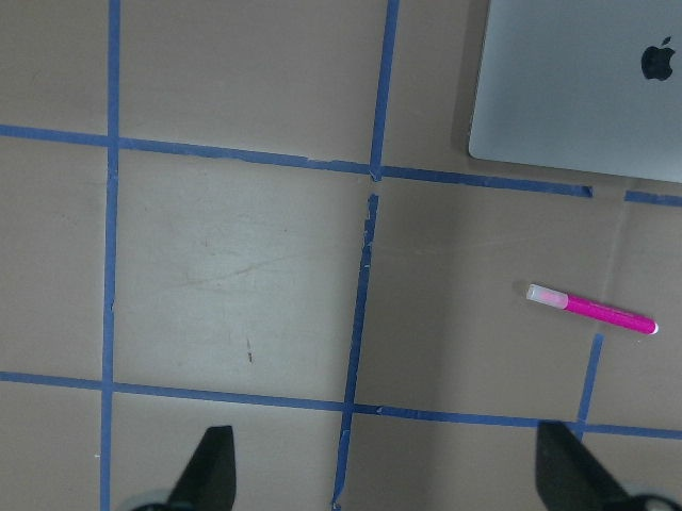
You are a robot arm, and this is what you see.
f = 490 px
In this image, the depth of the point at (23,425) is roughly 50.2 cm.
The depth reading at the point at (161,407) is 50.1 cm.
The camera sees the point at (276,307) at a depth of 48.3 cm.
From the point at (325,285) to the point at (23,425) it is 34.2 cm.
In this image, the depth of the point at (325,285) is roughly 48.0 cm.
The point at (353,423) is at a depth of 50.8 cm.
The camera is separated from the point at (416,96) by 44.7 cm.
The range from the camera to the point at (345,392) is 50.1 cm.
